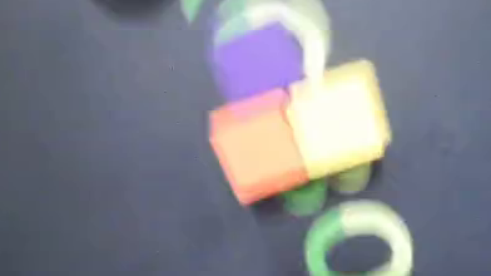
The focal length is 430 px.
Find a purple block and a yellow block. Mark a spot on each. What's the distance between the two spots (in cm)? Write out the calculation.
Purple block: pixel (258, 62), depth ≈ 14.5 cm
Yellow block: pixel (337, 109), depth ≈ 12.5 cm
Offset in the image plane ≈ 3.0 cm
Depth offset = 14.5 - 12.5 = 2.0 cm
Total distance = √(offset in the image plane² + depth offset²) = √(3.0² + 2.0²) = 3.6 cm
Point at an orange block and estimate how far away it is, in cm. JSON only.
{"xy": [253, 143], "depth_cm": 12.7}
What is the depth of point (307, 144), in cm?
12.7
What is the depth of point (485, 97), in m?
0.143
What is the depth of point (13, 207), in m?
0.165
